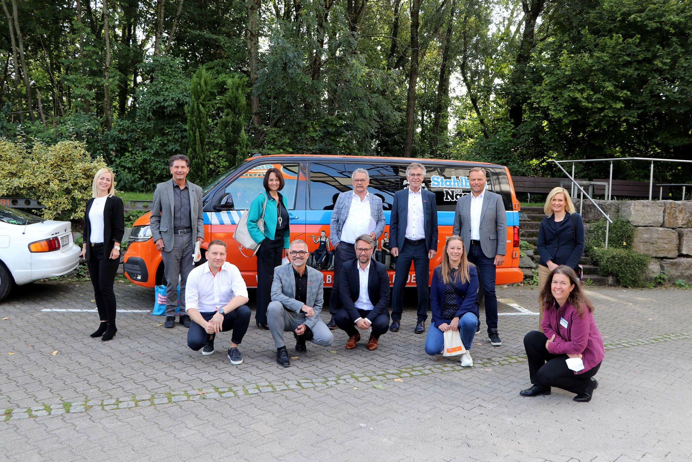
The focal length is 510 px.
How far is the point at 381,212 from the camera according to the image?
6.23 meters

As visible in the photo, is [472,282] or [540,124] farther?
[540,124]

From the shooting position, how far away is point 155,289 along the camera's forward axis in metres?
6.73

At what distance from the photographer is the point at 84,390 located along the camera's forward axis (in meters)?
4.15

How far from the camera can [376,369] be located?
4.91 m

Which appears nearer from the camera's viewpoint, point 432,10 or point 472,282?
point 472,282

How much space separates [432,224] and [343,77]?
9804 millimetres

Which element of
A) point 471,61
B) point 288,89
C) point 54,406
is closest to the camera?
point 54,406

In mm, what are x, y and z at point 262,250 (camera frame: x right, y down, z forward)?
(-971, 230, 5930)

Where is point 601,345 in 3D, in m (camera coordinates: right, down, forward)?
(2.08, 0.93, 4.15)

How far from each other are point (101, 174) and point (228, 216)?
5.66ft

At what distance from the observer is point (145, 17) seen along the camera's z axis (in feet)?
64.7

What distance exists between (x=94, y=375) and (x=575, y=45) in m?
16.8

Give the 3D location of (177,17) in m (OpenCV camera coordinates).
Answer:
(-6.13, -7.73, 18.52)

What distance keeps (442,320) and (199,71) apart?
430 inches

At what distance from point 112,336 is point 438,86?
71.9ft

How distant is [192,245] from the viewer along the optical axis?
6.07 metres

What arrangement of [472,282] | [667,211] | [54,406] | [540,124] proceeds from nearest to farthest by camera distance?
[54,406] < [472,282] < [667,211] < [540,124]

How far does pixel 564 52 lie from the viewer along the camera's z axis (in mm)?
15625

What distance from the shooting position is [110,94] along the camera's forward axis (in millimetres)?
17578

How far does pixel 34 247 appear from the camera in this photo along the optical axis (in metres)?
6.92

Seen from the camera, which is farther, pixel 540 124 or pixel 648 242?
pixel 540 124

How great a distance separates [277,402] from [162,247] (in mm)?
2708
